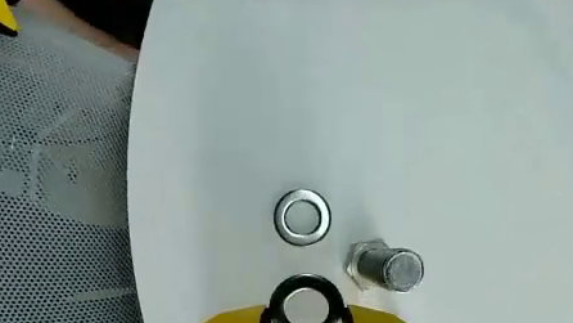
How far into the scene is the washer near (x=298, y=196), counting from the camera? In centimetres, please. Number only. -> 17.9
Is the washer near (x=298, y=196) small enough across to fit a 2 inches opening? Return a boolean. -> true
